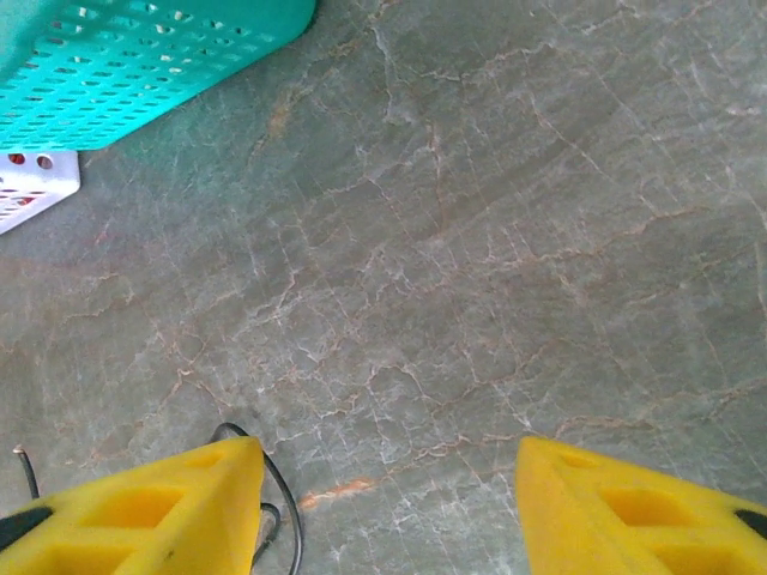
[request] Left or right: which direction should I push the white basket at (36, 180) to widen its gap from the photo's centre line?
[reply] Left.
[request] Taking x to grow rightward, would the offset dx = x_object - x_centre for the teal basket at (91, 68) be negative or positive?
[reply] Negative.
